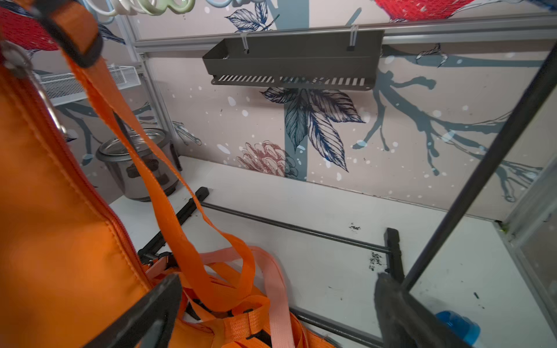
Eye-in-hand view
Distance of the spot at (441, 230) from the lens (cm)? That's 27.5 centimeters.
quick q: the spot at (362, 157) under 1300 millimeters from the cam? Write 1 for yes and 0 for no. 1
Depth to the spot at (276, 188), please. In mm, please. Approximately 679 millimeters.
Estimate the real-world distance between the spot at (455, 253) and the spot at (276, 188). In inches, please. Around 19.3 inches.
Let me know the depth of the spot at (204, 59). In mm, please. Around 466 millimeters.
